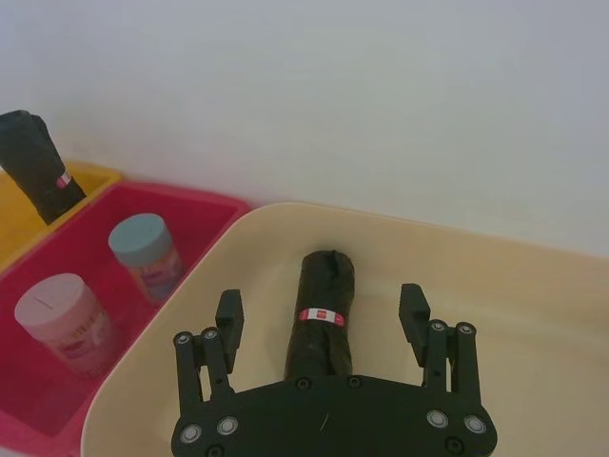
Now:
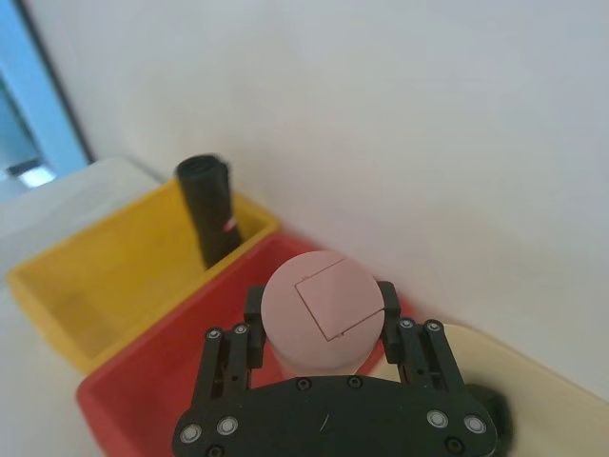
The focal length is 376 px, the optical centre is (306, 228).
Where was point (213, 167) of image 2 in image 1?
[19, 116]
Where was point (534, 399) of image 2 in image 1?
[360, 243]
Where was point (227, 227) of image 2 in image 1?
[62, 182]
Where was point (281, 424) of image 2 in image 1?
on the gripper
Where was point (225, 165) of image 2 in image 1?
[39, 117]
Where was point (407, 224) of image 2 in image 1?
[216, 123]
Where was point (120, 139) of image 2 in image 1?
out of view
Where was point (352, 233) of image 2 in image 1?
[183, 156]
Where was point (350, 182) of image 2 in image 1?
[159, 102]
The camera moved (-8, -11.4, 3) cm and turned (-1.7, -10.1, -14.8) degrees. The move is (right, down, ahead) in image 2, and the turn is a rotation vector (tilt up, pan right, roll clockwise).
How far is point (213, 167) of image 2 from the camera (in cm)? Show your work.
In image 1: (19, 116)
Lens distortion: small
Without the rotation = (19, 116) rotated by (1.7, 10.1, 14.8) degrees = (144, 60)
Disparity in y = 60 - 167 = -107 px
Pixels from centre = 60 - 228 = -168 px
Depth = (focal length × move down - pixels from centre × move ahead) / disparity = (376 × (-11.4) - (-168) × 3) / (-107) = (-4286.4 - (-504)) / (-107) = -3782.4 / (-107) = 35.3 cm
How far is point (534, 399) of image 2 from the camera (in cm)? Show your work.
In image 1: (360, 243)
Lens distortion: small
Without the rotation = (360, 243) rotated by (1.7, 10.1, 14.8) degrees = (425, 255)
Disparity in y = 255 - 399 = -144 px
Pixels from centre = 255 - 228 = 27 px
Depth = (focal length × move down - pixels from centre × move ahead) / disparity = (376 × (-11.4) - 27 × 3) / (-144) = (-4286.4 - 81) / (-144) = -4367.4 / (-144) = 30.3 cm
